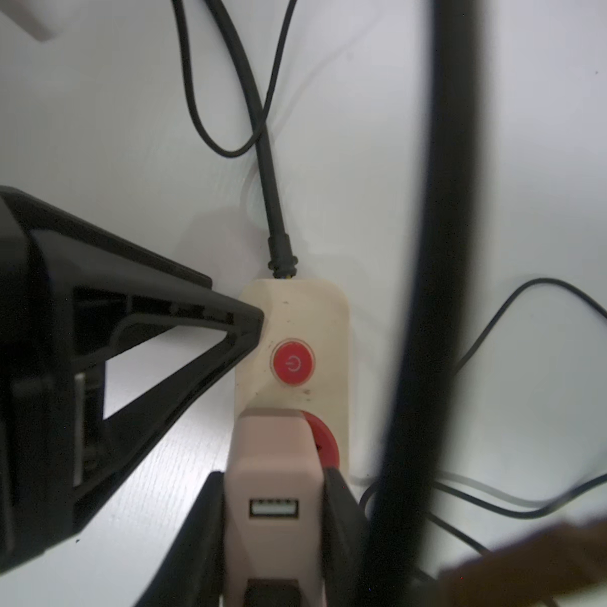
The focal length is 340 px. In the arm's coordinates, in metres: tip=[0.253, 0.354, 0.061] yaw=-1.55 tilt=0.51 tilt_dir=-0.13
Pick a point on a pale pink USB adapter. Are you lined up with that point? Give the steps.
Pale pink USB adapter: pixel (272, 477)
Where the gripper would land: (260, 423)
Gap right in the image ≈ -0.002 m
Gap up in the image ≈ 0.011 m (as if seen from straight overhead; perspective puts the point's pixel below the landing spot)
Image right, in the arm's axes = (cos(yaw), sin(yaw)) = (cos(-1.55), sin(-1.55)) = (0.021, -1.000)
Image up, in the arm's axes = (-sin(yaw), cos(yaw)) = (1.000, 0.021)
Move = gap right * image right + gap up * image up = -0.002 * (0.021, -1.000) + 0.011 * (1.000, 0.021) = (0.011, 0.002) m
Goal = tip + move = (0.253, 0.354) + (0.011, 0.002) = (0.264, 0.356) m
Length of the move = sqrt(0.011^2 + 0.002^2) = 0.011 m
Lined up (within 0.02 m)? 0.011 < 0.02, so yes
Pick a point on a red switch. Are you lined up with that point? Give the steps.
Red switch: pixel (292, 361)
Where the gripper would land: (260, 423)
Gap right in the image ≈ 0.011 m
Gap up in the image ≈ 0.029 m
Image right, in the arm's axes = (cos(yaw), sin(yaw)) = (cos(-1.55), sin(-1.55)) = (0.021, -1.000)
Image up, in the arm's axes = (-sin(yaw), cos(yaw)) = (1.000, 0.021)
Move = gap right * image right + gap up * image up = 0.011 * (0.021, -1.000) + 0.029 * (1.000, 0.021) = (0.029, -0.010) m
Goal = tip + move = (0.253, 0.354) + (0.029, -0.010) = (0.282, 0.344) m
Length of the move = sqrt(0.029^2 + (-0.010)^2) = 0.031 m
Lined up (within 0.02 m)? 0.031 >= 0.02, so no
